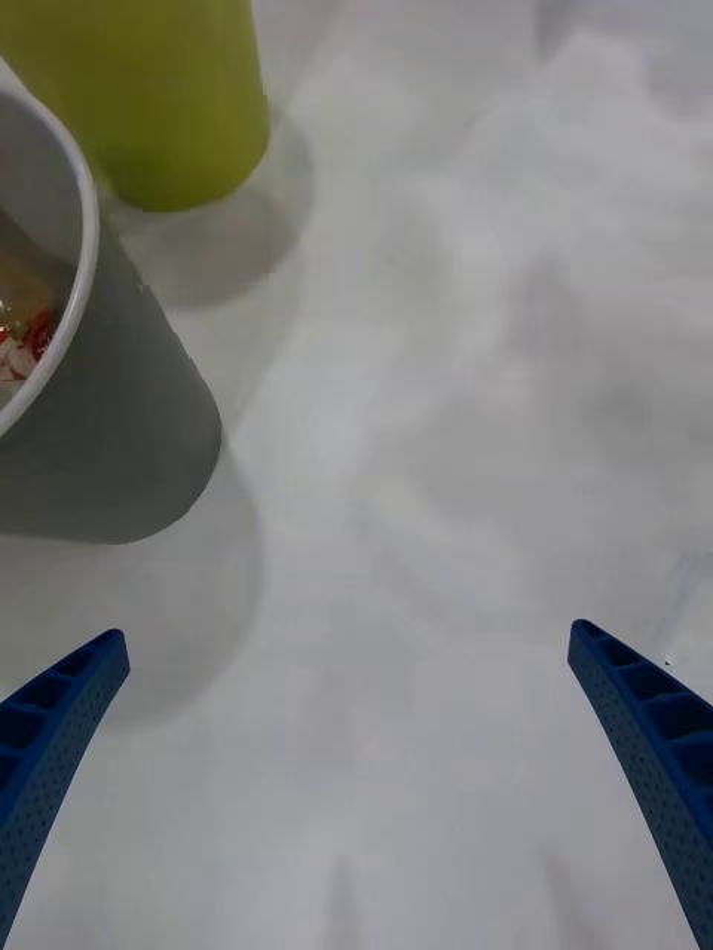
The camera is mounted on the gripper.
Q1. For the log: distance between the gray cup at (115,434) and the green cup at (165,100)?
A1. That's roughly 10.3 inches.

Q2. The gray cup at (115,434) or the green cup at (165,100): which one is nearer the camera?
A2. Should be the gray cup.

